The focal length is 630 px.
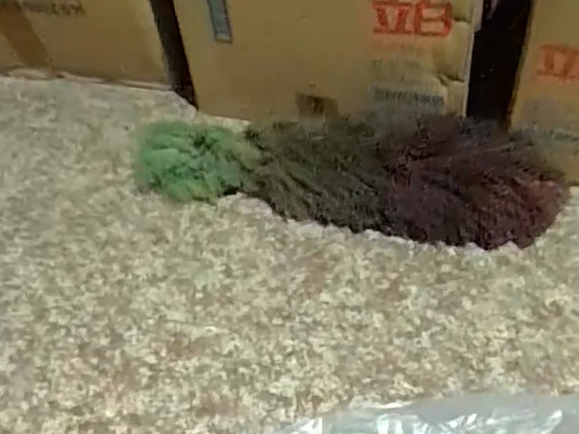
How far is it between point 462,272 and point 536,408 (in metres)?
0.160

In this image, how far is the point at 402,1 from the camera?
1.853 ft

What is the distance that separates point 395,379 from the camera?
1.554 feet

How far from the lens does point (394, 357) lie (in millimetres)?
487

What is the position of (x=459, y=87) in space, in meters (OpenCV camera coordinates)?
(0.164, -0.125, 0.600)

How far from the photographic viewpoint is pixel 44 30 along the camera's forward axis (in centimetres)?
79.0

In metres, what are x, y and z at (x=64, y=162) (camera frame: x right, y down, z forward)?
(-0.251, -0.061, 0.719)

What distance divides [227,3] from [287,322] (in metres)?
0.331

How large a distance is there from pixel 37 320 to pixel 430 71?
16.67 inches

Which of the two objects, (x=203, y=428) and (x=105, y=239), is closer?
(x=203, y=428)

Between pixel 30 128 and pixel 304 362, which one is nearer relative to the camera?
pixel 304 362

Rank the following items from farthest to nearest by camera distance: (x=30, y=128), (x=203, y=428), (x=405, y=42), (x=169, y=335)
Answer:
(x=30, y=128), (x=405, y=42), (x=169, y=335), (x=203, y=428)

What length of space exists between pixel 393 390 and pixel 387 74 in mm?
308

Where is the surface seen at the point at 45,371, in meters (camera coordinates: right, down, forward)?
(-0.197, 0.125, 0.511)

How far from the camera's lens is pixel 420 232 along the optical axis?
573 mm

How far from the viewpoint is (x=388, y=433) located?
0.420 m

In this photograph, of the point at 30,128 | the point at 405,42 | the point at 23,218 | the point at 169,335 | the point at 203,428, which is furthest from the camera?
the point at 30,128

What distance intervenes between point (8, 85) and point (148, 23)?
0.729ft

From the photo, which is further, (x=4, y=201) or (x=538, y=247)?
(x=4, y=201)

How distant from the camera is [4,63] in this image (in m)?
0.869

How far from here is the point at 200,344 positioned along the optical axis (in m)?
0.514

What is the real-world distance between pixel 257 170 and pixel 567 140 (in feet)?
0.959

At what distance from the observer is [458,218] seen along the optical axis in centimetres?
56.1
